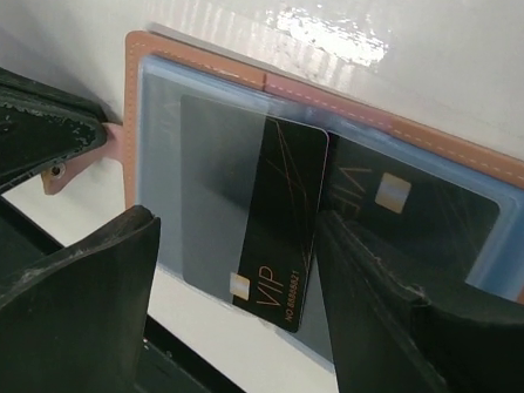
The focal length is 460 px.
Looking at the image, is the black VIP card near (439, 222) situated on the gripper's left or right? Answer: Right
